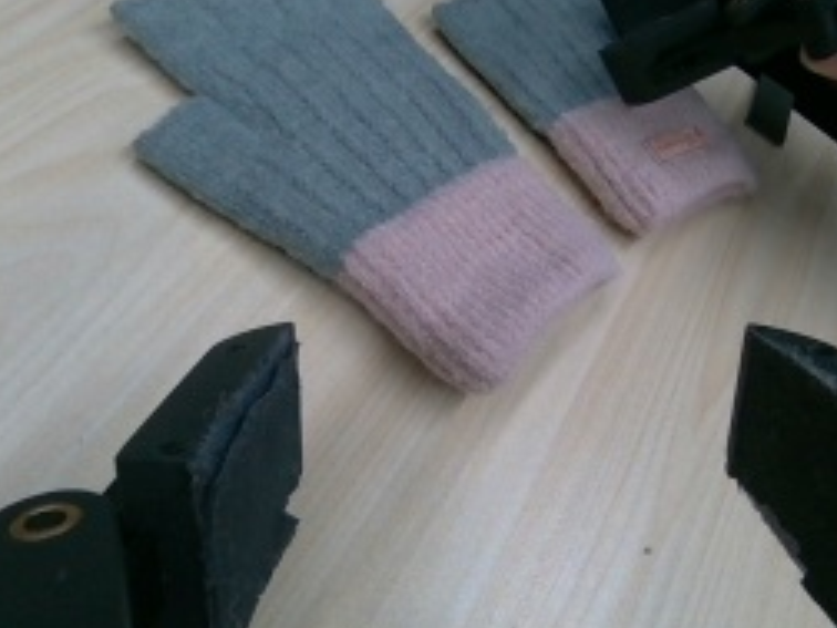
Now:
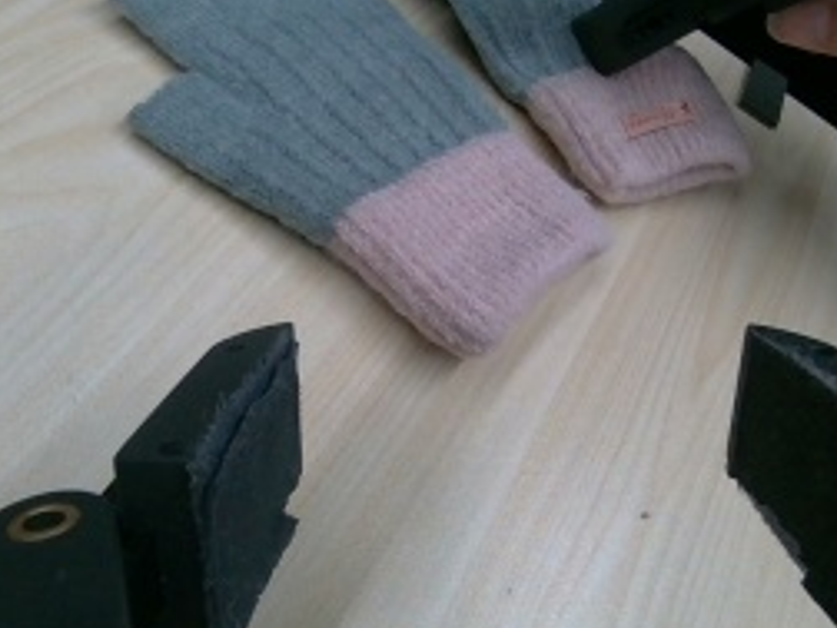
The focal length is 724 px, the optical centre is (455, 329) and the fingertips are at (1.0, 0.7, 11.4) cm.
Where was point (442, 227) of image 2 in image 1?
[449, 260]
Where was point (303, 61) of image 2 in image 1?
[311, 84]
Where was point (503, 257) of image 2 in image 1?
[510, 291]
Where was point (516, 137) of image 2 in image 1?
[523, 163]
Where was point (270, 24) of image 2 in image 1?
[277, 45]
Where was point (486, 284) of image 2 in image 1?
[493, 320]
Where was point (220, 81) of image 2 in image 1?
[227, 105]
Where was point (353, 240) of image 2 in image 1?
[361, 275]
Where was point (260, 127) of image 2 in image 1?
[267, 155]
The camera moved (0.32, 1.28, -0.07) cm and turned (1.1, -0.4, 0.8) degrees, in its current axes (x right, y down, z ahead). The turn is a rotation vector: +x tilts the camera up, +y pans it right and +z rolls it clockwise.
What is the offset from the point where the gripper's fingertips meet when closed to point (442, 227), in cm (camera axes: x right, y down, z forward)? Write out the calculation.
In image 1: (449, 260)
Lens distortion: small
Corrected for the turn = (449, 260) rotated by (-1.1, 0.4, -0.8) degrees = (453, 274)
Disparity in y = 274 - 227 = 47 px
Pixels from centre = 274 - 329 = -55 px
Depth = (focal length · move down - pixels from centre · move ahead) / disparity = (724 · 1.28 - (-55) · (-0.07)) / 47 = (926.72 - 3.85) / 47 = 922.87 / 47 = 19.6 cm
Right of the camera = (x - centre x) · depth / focal length = (442 - 455) · 19.6 / 724 = -0.4 cm
Down from the camera = (y - centre y) · depth / focal length = (227 - 329) · 19.6 / 724 = -2.8 cm
Offset = (right, down, depth) - fingertips = (-0.4, -2.8, 19.6) - (1.0, 0.7, 11.4) = (-1.4, -3.5, 8.2) cm
Between the fingers? no
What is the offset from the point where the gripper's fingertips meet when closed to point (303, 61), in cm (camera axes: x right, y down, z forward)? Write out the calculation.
In image 1: (311, 84)
Lens distortion: small
Corrected for the turn = (311, 84) rotated by (-1.1, 0.4, -0.8) degrees = (314, 102)
Disparity in y = 102 - 61 = 41 px
Pixels from centre = 102 - 329 = -227 px
Depth = (focal length · move down - pixels from centre · move ahead) / disparity = (724 · 1.28 - (-227) · (-0.07)) / 41 = (926.72 - 15.89) / 41 = 910.83 / 41 = 22.2 cm
Right of the camera = (x - centre x) · depth / focal length = (303 - 455) · 22.2 / 724 = -4.7 cm
Down from the camera = (y - centre y) · depth / focal length = (61 - 329) · 22.2 / 724 = -8.2 cm
Offset = (right, down, depth) - fingertips = (-4.7, -8.2, 22.2) - (1.0, 0.7, 11.4) = (-5.7, -8.9, 10.8) cm
Between the fingers? no
